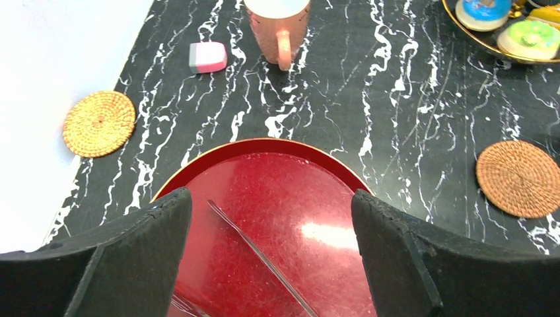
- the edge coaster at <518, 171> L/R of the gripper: right
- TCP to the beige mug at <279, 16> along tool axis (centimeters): 25.8
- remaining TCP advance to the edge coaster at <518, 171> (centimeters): 13.0
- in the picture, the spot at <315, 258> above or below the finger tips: below
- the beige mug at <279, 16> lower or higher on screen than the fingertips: higher
